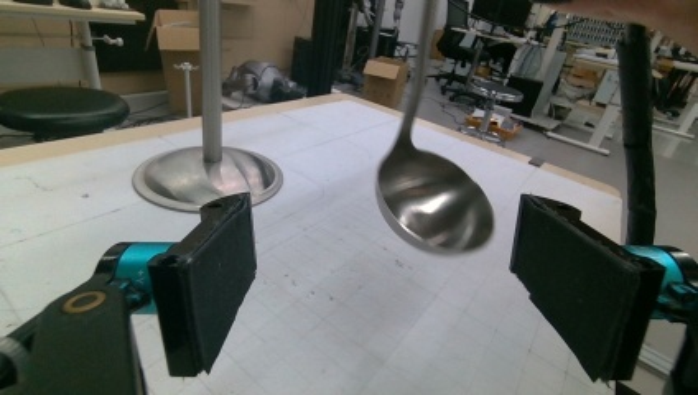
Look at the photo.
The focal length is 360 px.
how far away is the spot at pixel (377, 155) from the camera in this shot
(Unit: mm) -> 504 millimetres.
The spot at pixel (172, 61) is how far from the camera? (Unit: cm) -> 202.8 centimetres.
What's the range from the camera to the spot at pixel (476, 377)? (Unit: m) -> 0.220 metres.
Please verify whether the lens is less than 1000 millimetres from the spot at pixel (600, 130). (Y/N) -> N.
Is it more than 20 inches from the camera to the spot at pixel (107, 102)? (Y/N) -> Y.
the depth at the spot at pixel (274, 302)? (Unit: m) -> 0.247 metres.
